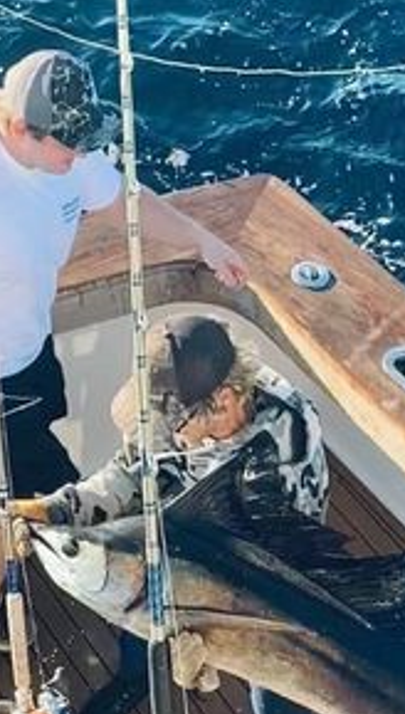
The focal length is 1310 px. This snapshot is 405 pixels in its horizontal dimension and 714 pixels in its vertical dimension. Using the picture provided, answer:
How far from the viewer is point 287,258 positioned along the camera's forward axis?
15.5 feet

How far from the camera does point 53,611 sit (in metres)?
4.92

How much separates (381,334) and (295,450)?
1.17m

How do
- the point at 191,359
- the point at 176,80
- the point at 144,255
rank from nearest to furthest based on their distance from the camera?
1. the point at 191,359
2. the point at 144,255
3. the point at 176,80

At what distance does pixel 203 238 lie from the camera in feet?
13.6

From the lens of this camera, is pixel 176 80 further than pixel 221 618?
Yes

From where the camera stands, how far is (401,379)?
168 inches

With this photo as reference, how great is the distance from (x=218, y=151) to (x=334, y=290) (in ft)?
14.0

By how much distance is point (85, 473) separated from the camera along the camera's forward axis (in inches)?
203

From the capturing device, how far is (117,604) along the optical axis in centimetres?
328

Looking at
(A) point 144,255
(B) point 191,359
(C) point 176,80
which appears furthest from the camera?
(C) point 176,80

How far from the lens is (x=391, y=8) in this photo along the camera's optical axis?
384 inches

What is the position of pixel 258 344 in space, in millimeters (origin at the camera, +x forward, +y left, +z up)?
(4822, -203, 42)

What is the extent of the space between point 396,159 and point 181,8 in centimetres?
224

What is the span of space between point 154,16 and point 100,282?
567 cm

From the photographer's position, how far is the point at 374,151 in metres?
8.69

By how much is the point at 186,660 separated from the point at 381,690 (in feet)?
1.69

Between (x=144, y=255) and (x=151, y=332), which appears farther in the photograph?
(x=144, y=255)

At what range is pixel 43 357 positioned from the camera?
4128mm

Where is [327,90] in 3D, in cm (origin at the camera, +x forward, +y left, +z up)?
(917, -85, 179)

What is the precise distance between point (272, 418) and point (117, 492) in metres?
0.44

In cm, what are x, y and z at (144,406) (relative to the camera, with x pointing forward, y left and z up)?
(312, 14, -12)

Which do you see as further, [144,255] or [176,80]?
[176,80]
